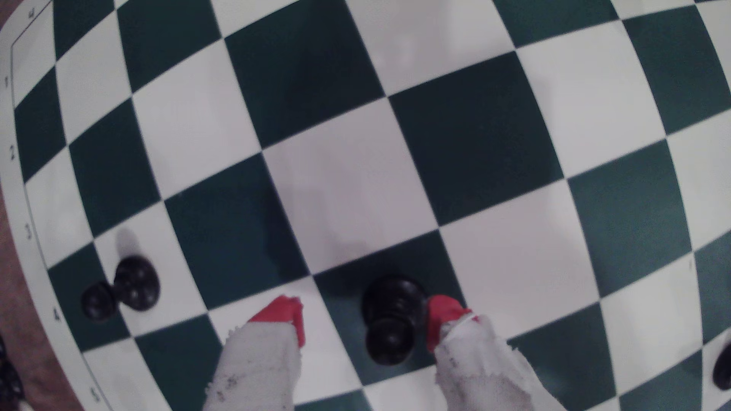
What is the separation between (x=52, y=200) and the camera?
5.39 inches

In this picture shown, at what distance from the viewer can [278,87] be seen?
12.3 cm

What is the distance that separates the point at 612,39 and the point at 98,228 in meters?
0.176

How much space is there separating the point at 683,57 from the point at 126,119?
18.0 cm

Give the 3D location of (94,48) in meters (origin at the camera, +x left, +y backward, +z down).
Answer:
(0.105, -0.127, -0.061)

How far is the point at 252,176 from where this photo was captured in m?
0.127

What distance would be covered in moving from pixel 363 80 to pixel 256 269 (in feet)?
0.200

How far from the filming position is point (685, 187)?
0.377 feet

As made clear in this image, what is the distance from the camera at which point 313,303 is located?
0.428 ft

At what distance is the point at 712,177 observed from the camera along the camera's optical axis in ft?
0.371

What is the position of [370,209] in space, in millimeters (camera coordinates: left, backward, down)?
(4, -125, -2)

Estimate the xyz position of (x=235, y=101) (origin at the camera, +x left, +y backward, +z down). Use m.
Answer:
(0.042, -0.125, -0.033)

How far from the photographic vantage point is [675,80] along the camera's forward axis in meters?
0.111

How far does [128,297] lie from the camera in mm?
125

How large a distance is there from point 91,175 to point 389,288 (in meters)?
0.109

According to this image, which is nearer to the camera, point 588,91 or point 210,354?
point 588,91

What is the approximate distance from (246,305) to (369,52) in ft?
0.264

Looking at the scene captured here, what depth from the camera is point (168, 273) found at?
0.440 feet

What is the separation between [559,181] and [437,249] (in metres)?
0.038
